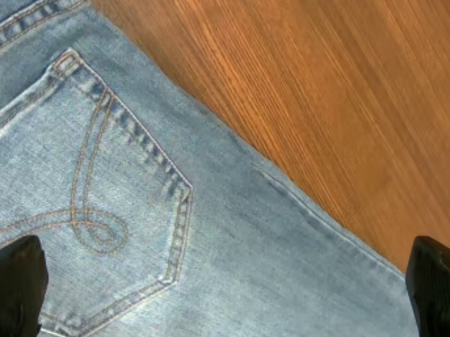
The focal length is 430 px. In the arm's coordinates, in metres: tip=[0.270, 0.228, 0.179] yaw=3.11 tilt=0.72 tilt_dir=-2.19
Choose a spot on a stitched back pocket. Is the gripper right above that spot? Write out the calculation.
Stitched back pocket: pixel (62, 173)
Spot straight below the gripper: (95, 193)
Offset right in the picture: about -0.020 m
Offset up in the picture: about 0.012 m
Picture right, in the arm's axes = (cos(yaw), sin(yaw)) = (cos(3.11), sin(3.11)) = (-1.000, 0.032)
Picture up, in the arm's axes = (-sin(yaw), cos(yaw)) = (-0.032, -1.000)
Move = offset right * picture right + offset up * picture up = -0.020 * (-1.000, 0.032) + 0.012 * (-0.032, -1.000) = (0.020, -0.013) m
Goal = tip + move = (0.270, 0.228) + (0.020, -0.013) = (0.290, 0.215) m
Distance to move = sqrt(0.020^2 + (-0.013)^2) = 0.024 m
Lined up (within 0.02 m)? 0.024 >= 0.02, so no
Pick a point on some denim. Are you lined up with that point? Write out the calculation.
Denim: pixel (7, 130)
Spot straight below the gripper: (95, 193)
Offset right in the picture: about -0.053 m
Offset up in the picture: about 0.037 m
Picture right, in the arm's axes = (cos(yaw), sin(yaw)) = (cos(3.11), sin(3.11)) = (-1.000, 0.032)
Picture up, in the arm's axes = (-sin(yaw), cos(yaw)) = (-0.032, -1.000)
Move = offset right * picture right + offset up * picture up = -0.053 * (-1.000, 0.032) + 0.037 * (-0.032, -1.000) = (0.052, -0.039) m
Goal = tip + move = (0.270, 0.228) + (0.052, -0.039) = (0.322, 0.189) m
Distance to move = sqrt(0.052^2 + (-0.039)^2) = 0.065 m
Lined up (within 0.02 m)? 0.065 >= 0.02, so no
